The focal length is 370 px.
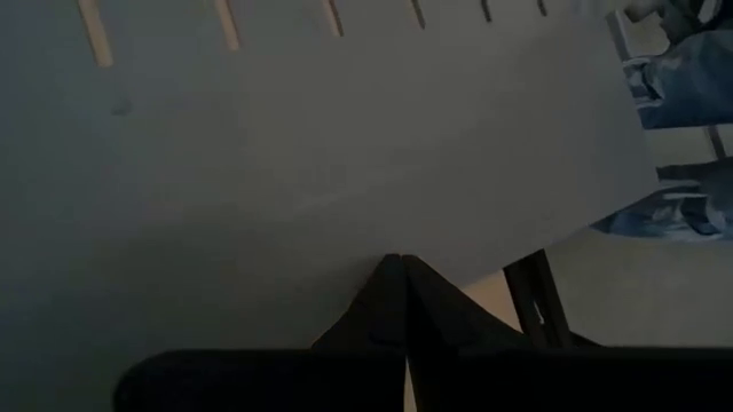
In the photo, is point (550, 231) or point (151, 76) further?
point (550, 231)

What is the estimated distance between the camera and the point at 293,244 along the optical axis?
0.12 m

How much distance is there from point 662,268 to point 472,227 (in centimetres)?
155.8

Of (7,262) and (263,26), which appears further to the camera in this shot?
(263,26)

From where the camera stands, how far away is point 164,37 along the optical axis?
109 mm

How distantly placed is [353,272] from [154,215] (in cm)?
6.1

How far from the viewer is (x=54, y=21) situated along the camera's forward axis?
9.7 cm

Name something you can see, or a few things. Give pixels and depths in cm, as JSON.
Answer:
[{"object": "grey slotted sheet", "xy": [343, 247], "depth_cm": 12.3}]

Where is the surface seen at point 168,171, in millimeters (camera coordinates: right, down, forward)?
(-57, -11, 105)

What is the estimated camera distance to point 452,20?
0.15 meters

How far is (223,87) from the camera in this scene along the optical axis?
0.375 ft

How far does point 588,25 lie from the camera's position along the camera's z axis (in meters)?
0.19

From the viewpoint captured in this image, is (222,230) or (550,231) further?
(550,231)

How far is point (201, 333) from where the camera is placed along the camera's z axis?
0.338 feet

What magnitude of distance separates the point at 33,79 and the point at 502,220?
0.513ft

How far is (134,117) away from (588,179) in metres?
0.18

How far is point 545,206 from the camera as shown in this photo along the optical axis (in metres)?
0.16

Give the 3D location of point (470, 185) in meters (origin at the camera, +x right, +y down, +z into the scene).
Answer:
(0.040, -0.009, 0.146)
